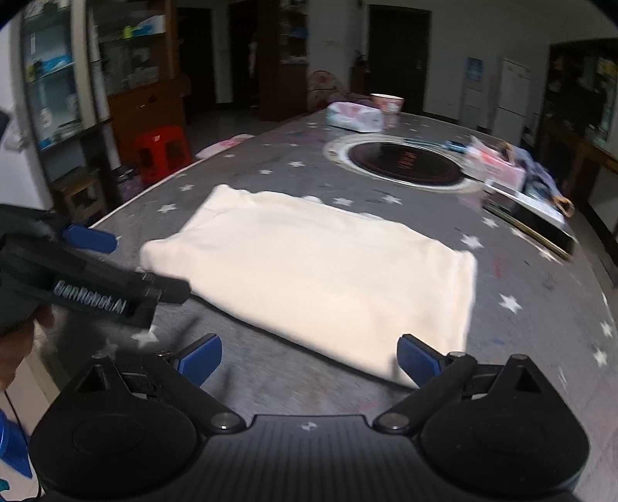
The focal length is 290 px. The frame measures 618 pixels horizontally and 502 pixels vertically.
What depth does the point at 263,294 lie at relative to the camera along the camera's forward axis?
0.690 feet

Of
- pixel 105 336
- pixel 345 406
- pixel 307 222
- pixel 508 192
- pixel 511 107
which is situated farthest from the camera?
pixel 511 107

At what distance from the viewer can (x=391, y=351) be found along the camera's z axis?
175 mm

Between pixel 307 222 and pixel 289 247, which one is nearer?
pixel 289 247

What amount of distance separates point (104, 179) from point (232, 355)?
1.672m

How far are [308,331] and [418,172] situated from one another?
39.4cm

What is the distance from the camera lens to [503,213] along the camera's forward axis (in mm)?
340

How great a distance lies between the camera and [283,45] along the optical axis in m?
2.993

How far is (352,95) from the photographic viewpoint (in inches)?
136.83

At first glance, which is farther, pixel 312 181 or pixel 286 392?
pixel 312 181

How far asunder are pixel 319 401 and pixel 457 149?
644 millimetres

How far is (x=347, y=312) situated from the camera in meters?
0.198

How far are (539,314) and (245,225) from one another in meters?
0.305

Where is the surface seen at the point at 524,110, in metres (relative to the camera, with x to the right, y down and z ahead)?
(3.202, -2.328, 2.866)

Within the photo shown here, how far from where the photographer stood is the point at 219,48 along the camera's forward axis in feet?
12.008

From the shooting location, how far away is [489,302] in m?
0.226

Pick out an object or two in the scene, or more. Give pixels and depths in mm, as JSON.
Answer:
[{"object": "tissue box", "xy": [494, 164], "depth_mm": 408}]

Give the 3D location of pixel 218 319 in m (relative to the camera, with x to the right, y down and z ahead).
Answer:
(-0.070, 0.040, 0.212)
